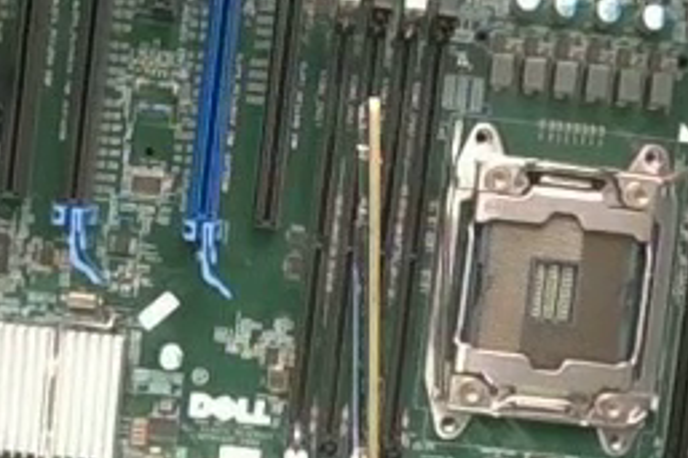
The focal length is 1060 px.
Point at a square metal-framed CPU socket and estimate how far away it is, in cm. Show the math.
Position in the image: (558, 253)
Edge pixels: (539, 422), (564, 164)
Span in the image = sqrt((564 - 539)**2 + (422 - 164)**2) = 259 px
True span ~ 8.4 cm
Distance = focal length * true span / span in the image = 1060 * 8.4 / 259 = 34.4 cm
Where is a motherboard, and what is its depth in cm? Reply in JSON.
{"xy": [416, 167], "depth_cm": 34.0}
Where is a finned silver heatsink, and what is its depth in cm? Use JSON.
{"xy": [52, 376], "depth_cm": 33.6}
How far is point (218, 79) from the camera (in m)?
0.34
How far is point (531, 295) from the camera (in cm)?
34.2
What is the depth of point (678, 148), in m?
0.34
